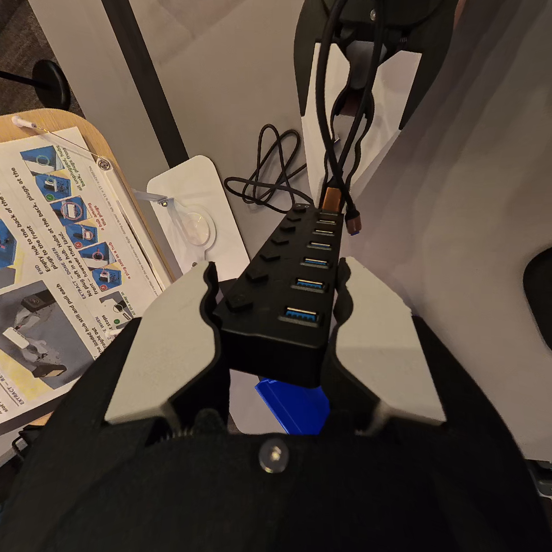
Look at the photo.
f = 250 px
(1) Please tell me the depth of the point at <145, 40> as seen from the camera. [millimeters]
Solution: 399 mm.
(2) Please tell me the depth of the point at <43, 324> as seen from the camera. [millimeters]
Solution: Around 295 mm.
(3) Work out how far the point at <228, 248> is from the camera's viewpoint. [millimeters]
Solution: It's 481 mm away.
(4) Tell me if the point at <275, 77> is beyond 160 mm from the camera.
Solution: yes
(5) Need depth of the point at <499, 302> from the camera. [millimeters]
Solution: The depth is 365 mm.
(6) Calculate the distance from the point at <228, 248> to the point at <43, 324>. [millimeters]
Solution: It comes to 284 mm.
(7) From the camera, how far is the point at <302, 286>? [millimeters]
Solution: I'd say 109 mm.
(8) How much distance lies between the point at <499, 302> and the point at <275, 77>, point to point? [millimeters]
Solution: It comes to 456 mm.
